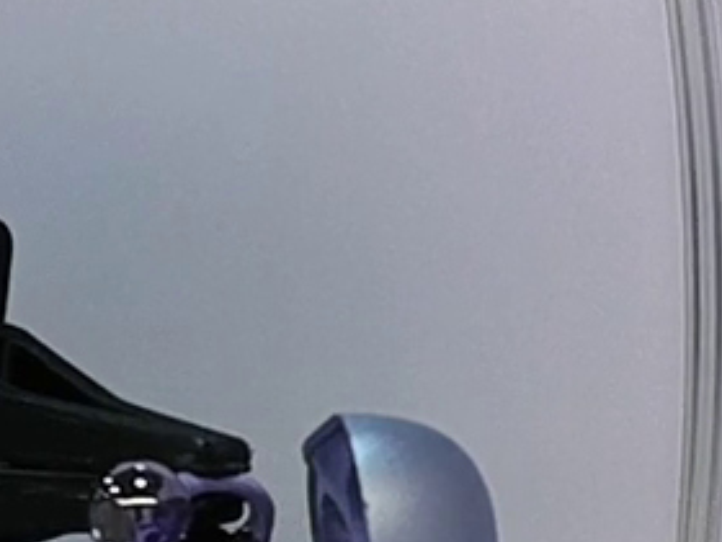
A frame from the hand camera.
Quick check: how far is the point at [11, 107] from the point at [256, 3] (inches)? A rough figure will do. approx. 7 in
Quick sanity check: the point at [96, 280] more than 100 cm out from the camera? no
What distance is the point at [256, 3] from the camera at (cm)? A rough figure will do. approx. 60 cm
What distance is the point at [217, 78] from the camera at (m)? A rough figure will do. approx. 0.59 m
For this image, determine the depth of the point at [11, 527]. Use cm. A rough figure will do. approx. 11 cm
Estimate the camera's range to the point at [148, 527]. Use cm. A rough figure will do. approx. 11 cm
